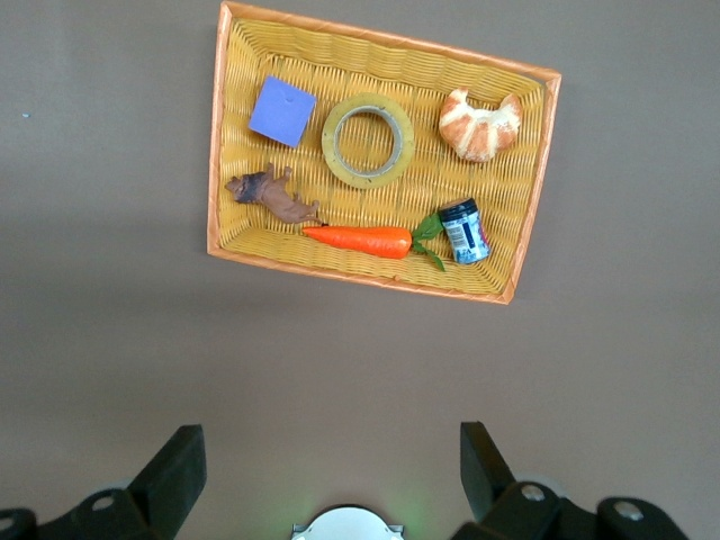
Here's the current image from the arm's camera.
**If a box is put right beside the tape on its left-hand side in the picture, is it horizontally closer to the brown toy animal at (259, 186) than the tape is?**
Yes

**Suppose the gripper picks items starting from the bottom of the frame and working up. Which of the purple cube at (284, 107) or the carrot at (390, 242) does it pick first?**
The carrot

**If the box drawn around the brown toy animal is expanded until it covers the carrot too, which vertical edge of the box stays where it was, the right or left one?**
Left

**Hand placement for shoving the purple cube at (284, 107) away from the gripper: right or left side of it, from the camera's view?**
Right

